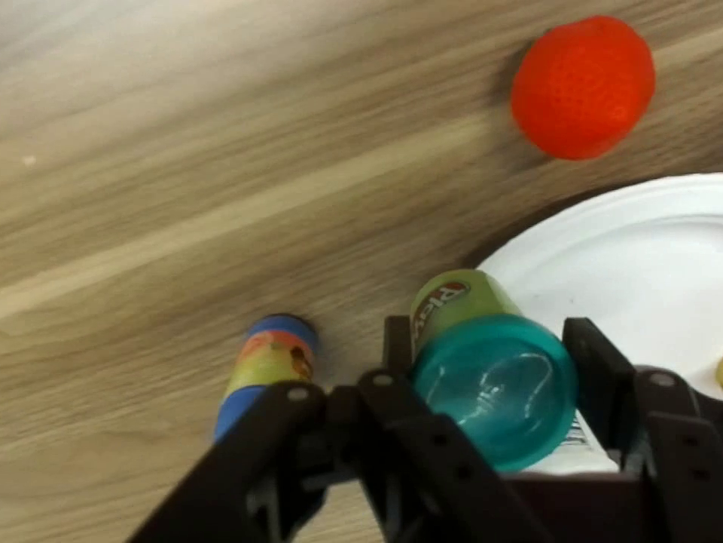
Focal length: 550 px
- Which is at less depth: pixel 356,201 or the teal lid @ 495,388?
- That's the teal lid @ 495,388.
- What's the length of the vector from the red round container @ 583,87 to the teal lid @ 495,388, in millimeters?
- Approximately 93mm.
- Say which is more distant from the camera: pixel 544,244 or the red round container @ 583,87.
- Looks like pixel 544,244.
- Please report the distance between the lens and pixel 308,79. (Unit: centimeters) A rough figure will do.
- It's roughly 21cm from the lens.
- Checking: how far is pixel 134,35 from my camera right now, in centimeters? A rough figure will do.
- Looks like 20cm.
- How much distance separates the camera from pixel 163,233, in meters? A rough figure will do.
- It's roughly 0.24m from the lens.
